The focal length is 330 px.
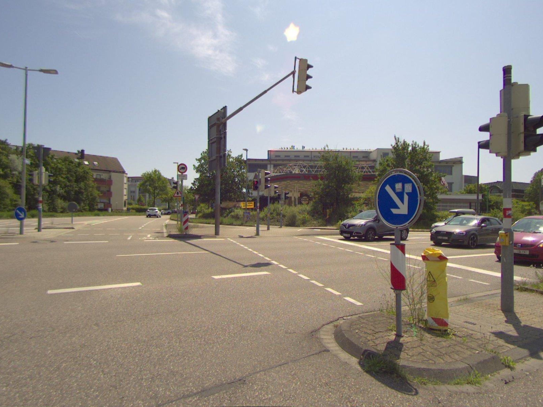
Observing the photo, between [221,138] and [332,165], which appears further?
[332,165]

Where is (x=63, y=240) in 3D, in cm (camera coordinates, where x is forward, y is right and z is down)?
(1176, -753, 128)

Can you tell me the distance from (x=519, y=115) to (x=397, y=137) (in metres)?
35.8

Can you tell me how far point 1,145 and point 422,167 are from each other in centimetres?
6285

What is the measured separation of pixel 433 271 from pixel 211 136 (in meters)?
15.7

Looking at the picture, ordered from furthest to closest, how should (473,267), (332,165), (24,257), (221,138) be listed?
(332,165) → (221,138) → (473,267) → (24,257)

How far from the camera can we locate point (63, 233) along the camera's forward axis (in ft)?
45.2

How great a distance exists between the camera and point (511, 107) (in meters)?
5.57

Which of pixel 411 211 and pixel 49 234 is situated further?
pixel 49 234

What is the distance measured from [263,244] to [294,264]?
4.51 m

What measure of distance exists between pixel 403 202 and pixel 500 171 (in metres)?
2.74

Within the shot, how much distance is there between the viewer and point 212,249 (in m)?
10.9

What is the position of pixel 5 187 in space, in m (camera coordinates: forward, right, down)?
(42.55, -35.09, -2.11)

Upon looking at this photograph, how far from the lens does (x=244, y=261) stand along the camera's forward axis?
882 cm

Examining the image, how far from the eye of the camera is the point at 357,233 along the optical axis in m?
16.9

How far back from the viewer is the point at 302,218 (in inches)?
1275

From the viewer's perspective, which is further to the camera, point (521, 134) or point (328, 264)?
point (328, 264)

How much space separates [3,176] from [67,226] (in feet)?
133

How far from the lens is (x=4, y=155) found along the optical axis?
171 ft

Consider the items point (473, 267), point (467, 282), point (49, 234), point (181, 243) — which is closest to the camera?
point (467, 282)

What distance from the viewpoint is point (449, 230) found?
614 inches

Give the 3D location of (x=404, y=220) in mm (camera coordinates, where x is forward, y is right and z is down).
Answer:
(3989, 1547, 195)

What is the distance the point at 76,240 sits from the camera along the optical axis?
11.6 m
